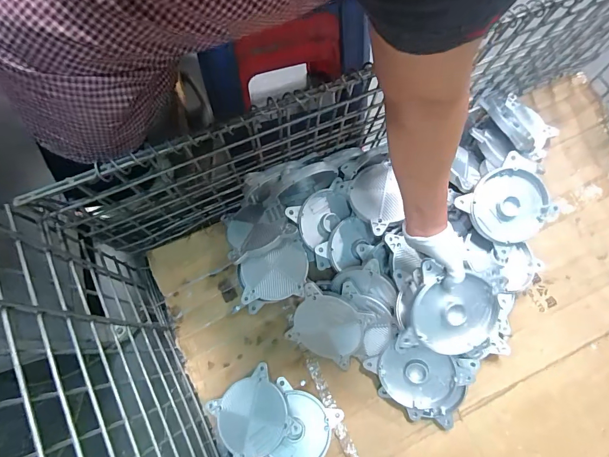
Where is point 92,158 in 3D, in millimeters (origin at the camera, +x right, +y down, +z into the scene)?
(-314, -102, 531)

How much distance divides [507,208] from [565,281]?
257 mm

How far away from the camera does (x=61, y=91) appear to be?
0.41m

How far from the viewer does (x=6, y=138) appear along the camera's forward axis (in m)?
0.75

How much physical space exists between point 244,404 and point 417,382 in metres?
0.33

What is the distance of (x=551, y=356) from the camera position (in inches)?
27.59

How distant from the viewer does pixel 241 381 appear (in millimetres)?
673

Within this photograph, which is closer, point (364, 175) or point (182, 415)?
point (182, 415)

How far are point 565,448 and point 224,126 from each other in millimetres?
824

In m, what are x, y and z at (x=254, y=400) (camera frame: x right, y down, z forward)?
(-0.096, 0.330, 0.654)

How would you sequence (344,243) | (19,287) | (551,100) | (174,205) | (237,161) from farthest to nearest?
(551,100)
(344,243)
(174,205)
(237,161)
(19,287)

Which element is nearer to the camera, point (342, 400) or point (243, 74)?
point (243, 74)

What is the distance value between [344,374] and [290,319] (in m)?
0.15

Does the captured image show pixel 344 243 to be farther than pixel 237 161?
Yes

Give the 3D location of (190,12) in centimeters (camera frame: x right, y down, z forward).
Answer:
(-11.3, -21.3, 36.2)

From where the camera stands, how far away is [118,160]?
0.46 metres

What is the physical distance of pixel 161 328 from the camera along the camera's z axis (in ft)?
2.37

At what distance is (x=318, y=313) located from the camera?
2.186 feet

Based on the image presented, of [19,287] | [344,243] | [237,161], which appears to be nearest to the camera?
[19,287]

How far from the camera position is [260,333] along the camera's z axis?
72.4cm

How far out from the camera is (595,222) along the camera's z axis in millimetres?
793

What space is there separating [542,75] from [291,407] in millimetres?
956

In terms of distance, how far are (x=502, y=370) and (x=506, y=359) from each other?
22mm
